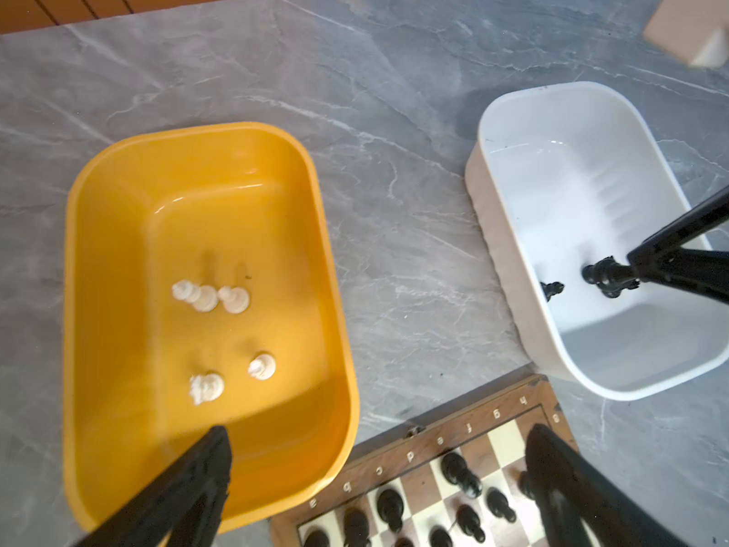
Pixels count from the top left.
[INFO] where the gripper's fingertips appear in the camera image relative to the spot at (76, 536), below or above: above
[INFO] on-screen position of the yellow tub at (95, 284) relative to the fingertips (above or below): above
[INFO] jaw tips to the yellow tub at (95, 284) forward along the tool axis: 122 mm
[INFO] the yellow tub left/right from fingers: 190 mm left
